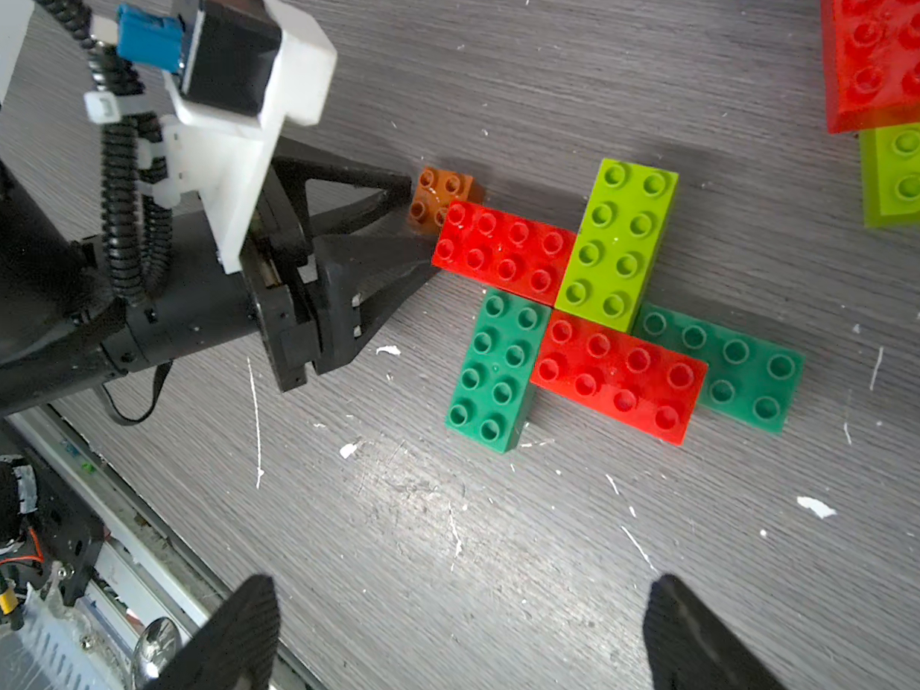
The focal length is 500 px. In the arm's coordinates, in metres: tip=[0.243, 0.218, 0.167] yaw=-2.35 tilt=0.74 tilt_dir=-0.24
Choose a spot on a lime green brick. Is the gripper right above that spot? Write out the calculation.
Lime green brick: pixel (623, 229)
Where the gripper would land: (614, 481)
Gap right in the picture ≈ 0.014 m
Gap up in the picture ≈ 0.100 m
Picture right, in the arm's axes = (cos(yaw), sin(yaw)) = (cos(-2.35), sin(-2.35)) = (-0.703, -0.711)
Picture up, in the arm's axes = (-sin(yaw), cos(yaw)) = (0.711, -0.703)
Move = gap right × picture right + gap up × picture up = 0.014 × (-0.703, -0.711) + 0.100 × (0.711, -0.703) = (0.061, -0.080) m
Target = tip + move = (0.243, 0.218) + (0.061, -0.080) = (0.304, 0.138) m
Length of the move = √(0.061² + (-0.080)²) = 0.101 m
Lined up (within 0.02 m)? 0.101 ≥ 0.02, so no
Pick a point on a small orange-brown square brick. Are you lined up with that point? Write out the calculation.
Small orange-brown square brick: pixel (444, 185)
Where the gripper would land: (614, 481)
Gap right in the picture ≈ -0.080 m
Gap up in the picture ≈ 0.140 m
Picture right, in the arm's axes = (cos(yaw), sin(yaw)) = (cos(-2.35), sin(-2.35)) = (-0.703, -0.711)
Picture up, in the arm's axes = (-sin(yaw), cos(yaw)) = (0.711, -0.703)
Move = gap right × picture right + gap up × picture up = -0.080 × (-0.703, -0.711) + 0.140 × (0.711, -0.703) = (0.156, -0.042) m
Target = tip + move = (0.243, 0.218) + (0.156, -0.042) = (0.399, 0.176) m
Length of the move = √(0.156² + (-0.042)²) = 0.162 m
Lined up (within 0.02 m)? 0.162 ≥ 0.02, so no
